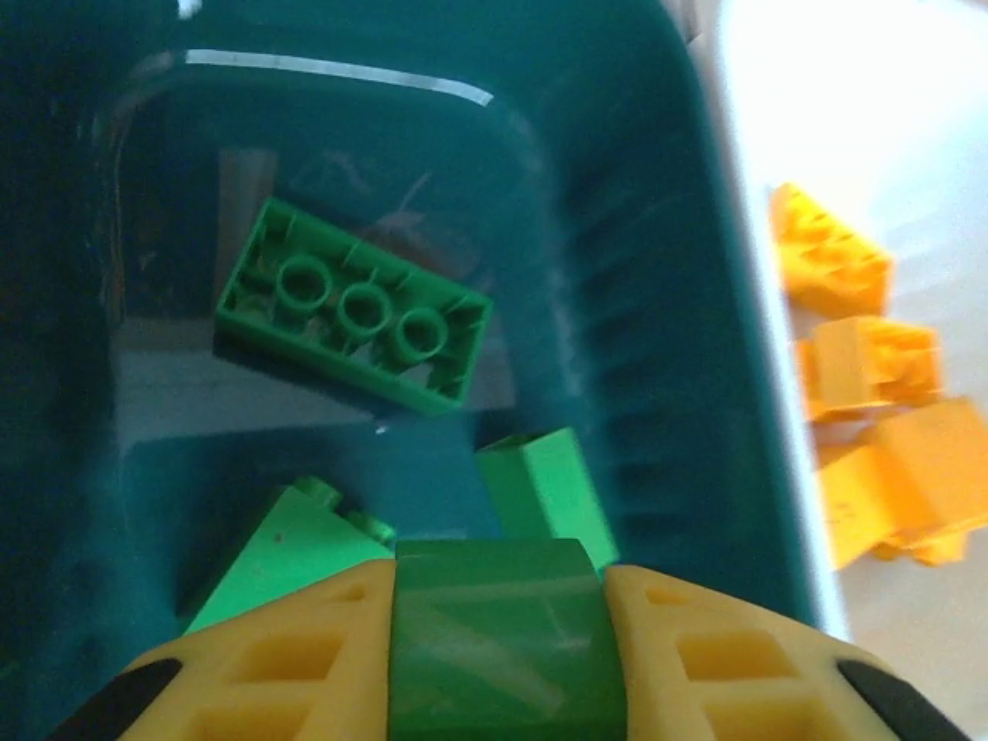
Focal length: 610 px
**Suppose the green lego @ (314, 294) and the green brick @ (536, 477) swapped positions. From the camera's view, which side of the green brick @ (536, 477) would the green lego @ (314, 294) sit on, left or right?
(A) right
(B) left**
(A)

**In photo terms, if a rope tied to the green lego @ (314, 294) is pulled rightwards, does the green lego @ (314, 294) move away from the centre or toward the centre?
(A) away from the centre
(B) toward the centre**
(B)

